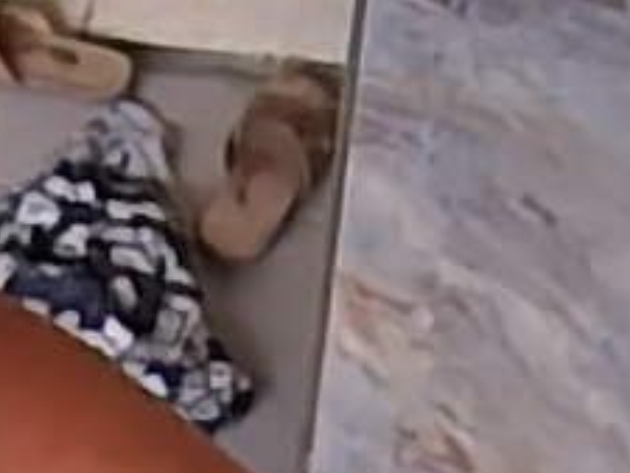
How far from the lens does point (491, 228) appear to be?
1.076 meters

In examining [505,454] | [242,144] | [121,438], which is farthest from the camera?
[242,144]

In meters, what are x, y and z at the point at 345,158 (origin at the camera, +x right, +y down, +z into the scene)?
(0.019, -0.049, 1.141)

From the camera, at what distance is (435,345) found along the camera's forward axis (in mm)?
1043

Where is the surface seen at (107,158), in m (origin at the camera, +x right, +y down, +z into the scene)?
(-0.201, -0.076, 1.752)

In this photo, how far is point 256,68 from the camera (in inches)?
72.33

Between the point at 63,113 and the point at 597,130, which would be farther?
the point at 63,113

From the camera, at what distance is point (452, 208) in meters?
1.091

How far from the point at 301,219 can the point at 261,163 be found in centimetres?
7.4

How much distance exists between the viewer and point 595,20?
1144 mm

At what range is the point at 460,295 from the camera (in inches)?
41.49

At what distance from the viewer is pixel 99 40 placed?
71.86 inches

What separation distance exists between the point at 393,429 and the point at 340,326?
70 mm

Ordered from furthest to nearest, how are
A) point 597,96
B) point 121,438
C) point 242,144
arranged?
point 242,144 → point 597,96 → point 121,438

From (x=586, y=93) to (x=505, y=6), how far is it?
81 millimetres

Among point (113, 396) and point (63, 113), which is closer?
point (113, 396)

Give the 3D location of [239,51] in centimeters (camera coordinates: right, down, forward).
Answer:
(-7.8, -19.2, 188.0)

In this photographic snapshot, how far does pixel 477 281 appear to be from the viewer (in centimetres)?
105.7

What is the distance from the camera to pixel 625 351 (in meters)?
1.038

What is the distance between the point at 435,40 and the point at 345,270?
0.568 feet

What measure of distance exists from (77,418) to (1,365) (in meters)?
0.021

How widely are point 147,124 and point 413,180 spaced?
685 millimetres
